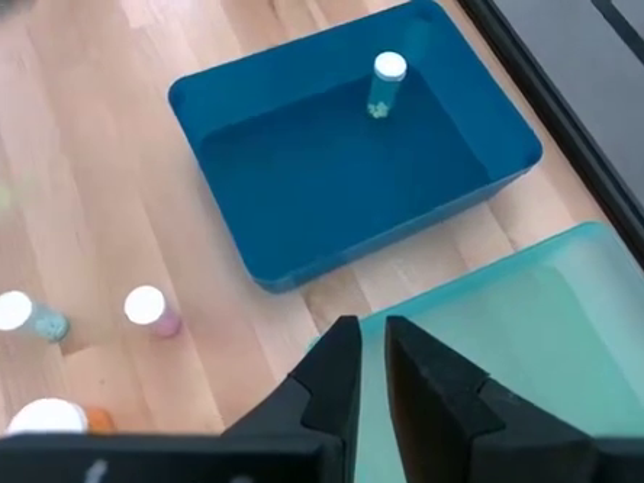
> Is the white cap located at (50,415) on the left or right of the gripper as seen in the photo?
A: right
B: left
B
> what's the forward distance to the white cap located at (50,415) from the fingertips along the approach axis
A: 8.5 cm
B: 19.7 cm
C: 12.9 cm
C
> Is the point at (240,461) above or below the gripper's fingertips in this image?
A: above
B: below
B
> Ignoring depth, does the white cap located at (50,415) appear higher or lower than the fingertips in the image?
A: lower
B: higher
A
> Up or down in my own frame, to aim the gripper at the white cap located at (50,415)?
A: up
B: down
B
